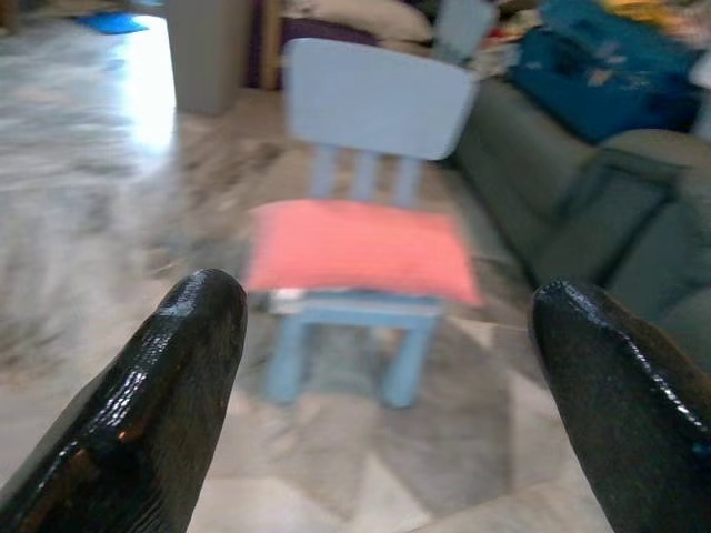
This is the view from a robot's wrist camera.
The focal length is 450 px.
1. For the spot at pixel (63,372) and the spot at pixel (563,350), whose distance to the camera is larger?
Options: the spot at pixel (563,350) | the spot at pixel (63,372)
the spot at pixel (63,372)
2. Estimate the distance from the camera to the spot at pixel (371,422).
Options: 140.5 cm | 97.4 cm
97.4 cm
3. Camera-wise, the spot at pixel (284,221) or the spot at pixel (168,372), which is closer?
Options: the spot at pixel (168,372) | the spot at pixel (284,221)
the spot at pixel (168,372)
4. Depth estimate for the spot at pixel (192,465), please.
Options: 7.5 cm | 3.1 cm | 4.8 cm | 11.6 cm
7.5 cm
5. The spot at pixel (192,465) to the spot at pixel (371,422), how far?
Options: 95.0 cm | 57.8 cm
95.0 cm
